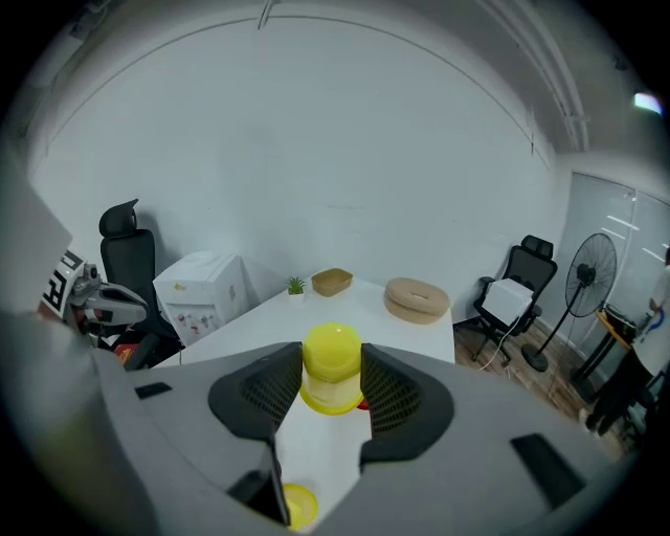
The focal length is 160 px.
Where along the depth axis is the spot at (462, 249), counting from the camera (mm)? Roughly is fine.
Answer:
1005 mm.
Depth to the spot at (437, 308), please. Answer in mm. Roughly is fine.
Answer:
439 mm.
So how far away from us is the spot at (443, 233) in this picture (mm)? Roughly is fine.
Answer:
912 mm.
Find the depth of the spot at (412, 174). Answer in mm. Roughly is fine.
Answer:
728 mm.
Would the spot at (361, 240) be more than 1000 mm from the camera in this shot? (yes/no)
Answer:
No.
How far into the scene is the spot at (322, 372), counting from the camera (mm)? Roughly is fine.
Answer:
106 mm.
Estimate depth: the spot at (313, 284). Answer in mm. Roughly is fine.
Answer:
606 mm.
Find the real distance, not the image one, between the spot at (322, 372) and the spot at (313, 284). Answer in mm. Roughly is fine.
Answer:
506 mm.
